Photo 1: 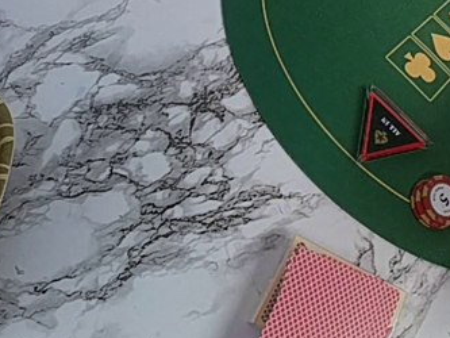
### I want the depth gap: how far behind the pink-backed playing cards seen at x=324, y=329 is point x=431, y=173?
8 cm.

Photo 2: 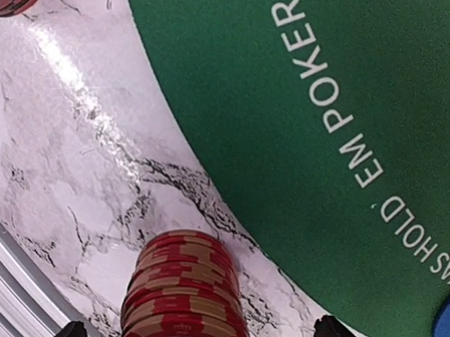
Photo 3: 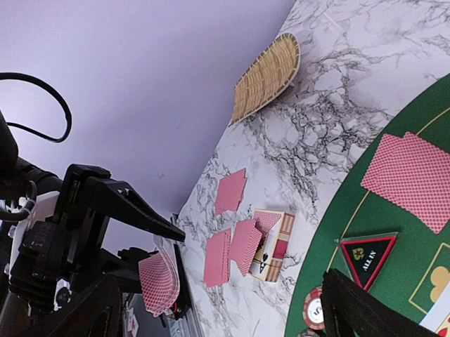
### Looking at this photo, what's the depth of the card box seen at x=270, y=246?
28 cm.

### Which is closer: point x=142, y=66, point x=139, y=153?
Point x=142, y=66.

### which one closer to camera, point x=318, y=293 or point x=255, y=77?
Point x=318, y=293.

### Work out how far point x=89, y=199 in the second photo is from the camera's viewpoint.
12 cm.

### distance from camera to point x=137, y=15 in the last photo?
46 cm.

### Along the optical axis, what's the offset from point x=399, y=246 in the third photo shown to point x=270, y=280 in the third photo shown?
11 cm.

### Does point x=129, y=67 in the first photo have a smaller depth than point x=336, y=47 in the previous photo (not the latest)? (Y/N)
N.

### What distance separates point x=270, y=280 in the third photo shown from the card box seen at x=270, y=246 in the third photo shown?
4 cm.

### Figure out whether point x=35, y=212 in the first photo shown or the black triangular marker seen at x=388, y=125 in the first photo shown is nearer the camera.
Point x=35, y=212 in the first photo shown.

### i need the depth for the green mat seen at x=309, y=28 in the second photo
10 cm.

